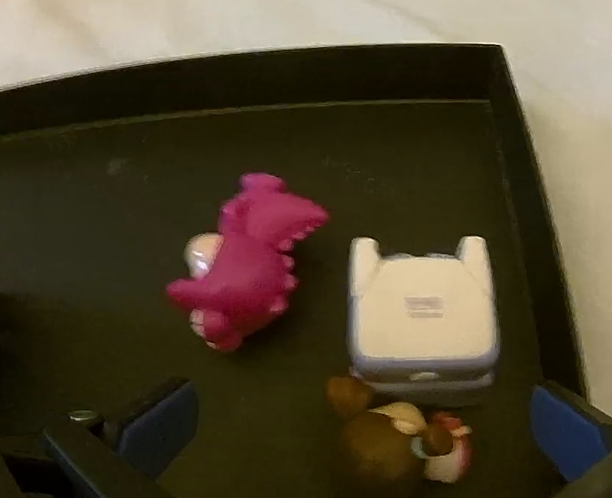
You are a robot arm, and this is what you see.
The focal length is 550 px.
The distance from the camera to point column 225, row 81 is 10.1 in.
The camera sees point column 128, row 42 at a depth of 13.5 in.
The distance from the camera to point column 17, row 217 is 9.8 in.
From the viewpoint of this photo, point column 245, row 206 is 7.8 in away.
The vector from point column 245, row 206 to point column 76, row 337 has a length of 3.5 in.
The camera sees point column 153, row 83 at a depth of 10.1 in.
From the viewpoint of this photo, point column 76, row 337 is 8.2 in away.
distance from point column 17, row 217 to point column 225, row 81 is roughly 4.9 in
